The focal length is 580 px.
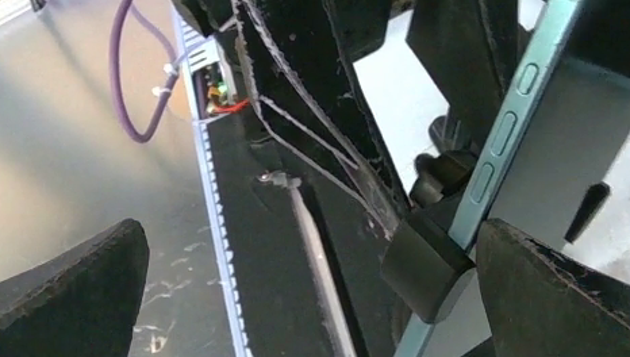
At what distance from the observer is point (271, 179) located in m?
0.462

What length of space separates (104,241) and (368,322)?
283 mm

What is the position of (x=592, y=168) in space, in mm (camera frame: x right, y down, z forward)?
(82, -3, 172)

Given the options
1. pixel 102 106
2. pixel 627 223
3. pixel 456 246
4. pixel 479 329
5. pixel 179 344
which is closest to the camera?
pixel 456 246

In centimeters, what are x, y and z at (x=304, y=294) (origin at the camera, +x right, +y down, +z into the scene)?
(-0.7, 8.0, 40.8)

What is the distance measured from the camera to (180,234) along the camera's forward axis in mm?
469

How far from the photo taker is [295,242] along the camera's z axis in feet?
1.408

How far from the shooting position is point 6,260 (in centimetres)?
52.1

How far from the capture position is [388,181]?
0.186m

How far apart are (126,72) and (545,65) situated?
0.534 meters

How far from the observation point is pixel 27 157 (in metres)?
0.579

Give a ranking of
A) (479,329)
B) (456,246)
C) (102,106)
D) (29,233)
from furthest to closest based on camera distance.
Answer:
(102,106) > (29,233) > (479,329) > (456,246)

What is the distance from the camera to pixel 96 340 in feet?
0.381

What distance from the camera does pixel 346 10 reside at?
19.5 centimetres

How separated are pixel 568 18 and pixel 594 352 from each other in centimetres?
6.6

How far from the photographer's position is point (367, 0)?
0.645 ft

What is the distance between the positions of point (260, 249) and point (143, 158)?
0.158 m

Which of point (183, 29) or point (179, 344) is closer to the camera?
point (179, 344)

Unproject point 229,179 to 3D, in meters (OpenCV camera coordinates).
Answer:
(-0.070, 0.000, 0.477)

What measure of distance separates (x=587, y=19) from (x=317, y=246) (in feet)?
1.047

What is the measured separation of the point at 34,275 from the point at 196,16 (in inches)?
13.71

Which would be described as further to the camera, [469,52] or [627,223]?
[627,223]

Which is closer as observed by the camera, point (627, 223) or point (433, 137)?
point (627, 223)
